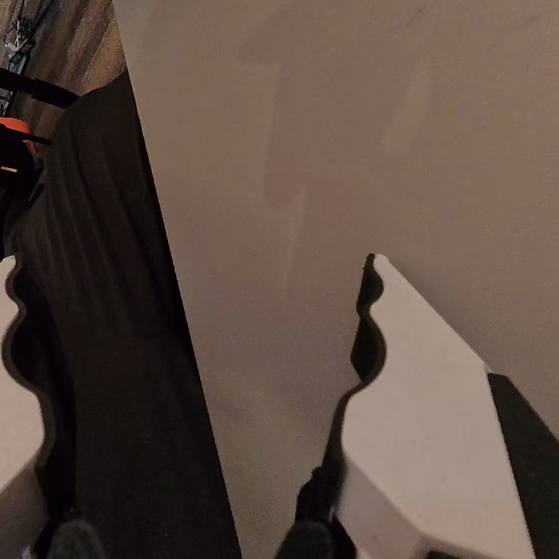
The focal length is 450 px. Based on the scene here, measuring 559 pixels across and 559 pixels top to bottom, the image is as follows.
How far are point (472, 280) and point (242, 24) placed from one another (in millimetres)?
165

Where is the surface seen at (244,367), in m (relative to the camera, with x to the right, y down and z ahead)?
(-0.017, 0.038, 0.192)

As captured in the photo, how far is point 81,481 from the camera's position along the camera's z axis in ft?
0.925

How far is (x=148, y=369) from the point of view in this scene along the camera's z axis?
0.256 m

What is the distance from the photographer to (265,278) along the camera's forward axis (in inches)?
7.50

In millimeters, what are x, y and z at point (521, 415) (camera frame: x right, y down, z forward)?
(40, 24, 86)

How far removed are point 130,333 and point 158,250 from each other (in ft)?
0.186

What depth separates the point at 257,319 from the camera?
0.625 ft

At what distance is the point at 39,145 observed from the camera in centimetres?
251.1

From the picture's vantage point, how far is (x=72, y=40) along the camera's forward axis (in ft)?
7.649

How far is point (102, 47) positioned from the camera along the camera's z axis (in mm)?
2020

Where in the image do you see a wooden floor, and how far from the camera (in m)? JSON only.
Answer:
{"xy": [66, 0], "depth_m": 2.465}

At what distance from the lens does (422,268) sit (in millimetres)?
148
